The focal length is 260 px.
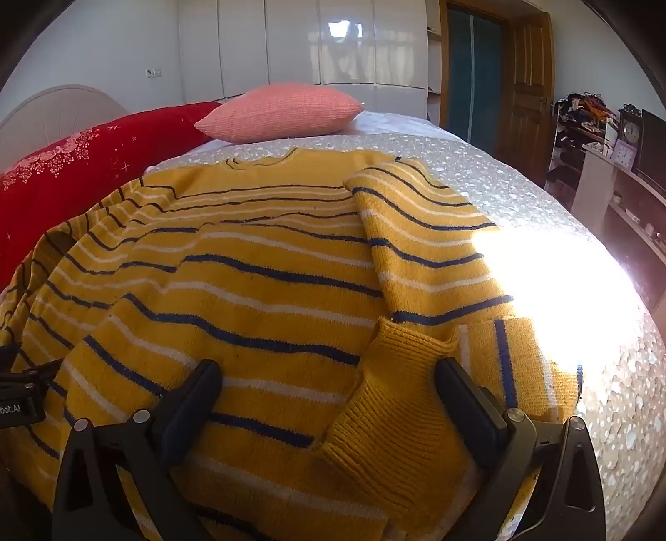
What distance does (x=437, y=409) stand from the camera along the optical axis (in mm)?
91

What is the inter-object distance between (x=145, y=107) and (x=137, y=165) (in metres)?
1.474

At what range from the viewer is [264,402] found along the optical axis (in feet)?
0.321

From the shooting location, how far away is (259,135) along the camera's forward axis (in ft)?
1.806

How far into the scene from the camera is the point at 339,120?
0.536 m

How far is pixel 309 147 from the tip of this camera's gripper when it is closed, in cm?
45.0

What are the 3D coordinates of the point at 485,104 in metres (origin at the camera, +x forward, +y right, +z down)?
(1.964, 1.810, -2.098)

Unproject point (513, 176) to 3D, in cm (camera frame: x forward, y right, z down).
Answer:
(34.2, 33.5, -19.9)

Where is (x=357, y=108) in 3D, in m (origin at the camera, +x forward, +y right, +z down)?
(0.540, 0.074, -0.457)

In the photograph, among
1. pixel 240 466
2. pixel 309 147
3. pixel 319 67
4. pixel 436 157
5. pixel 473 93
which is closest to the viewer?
pixel 240 466

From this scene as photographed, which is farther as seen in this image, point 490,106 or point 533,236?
point 490,106

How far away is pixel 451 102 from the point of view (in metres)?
2.046

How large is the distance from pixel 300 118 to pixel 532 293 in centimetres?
59.0

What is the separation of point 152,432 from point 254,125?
65.7cm

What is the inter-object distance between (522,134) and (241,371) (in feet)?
9.667

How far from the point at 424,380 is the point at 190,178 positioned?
16.22 inches

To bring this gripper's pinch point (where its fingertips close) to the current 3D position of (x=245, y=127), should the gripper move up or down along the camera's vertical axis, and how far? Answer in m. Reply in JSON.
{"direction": "up", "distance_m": 0.434}

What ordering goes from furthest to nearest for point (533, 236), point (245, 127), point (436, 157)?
point (245, 127) → point (436, 157) → point (533, 236)

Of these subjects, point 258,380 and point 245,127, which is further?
point 245,127

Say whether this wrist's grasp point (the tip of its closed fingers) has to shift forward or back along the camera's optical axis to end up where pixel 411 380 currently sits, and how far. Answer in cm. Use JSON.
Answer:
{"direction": "back", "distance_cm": 2.8}

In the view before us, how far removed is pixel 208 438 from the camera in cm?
8.3

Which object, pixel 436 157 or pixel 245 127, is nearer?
pixel 436 157

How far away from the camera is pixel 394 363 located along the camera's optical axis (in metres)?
0.106

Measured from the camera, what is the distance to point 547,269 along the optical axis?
0.159 metres

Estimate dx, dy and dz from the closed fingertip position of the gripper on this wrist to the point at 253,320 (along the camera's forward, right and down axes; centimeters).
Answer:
(0.0, -4.0, -1.9)

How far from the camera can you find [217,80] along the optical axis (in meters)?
1.505

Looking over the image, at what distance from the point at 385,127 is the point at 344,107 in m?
0.249
